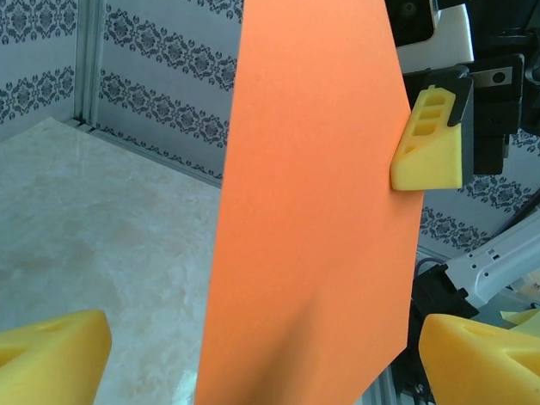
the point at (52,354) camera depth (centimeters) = 7
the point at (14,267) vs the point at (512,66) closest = point at (512,66)
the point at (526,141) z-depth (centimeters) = 69
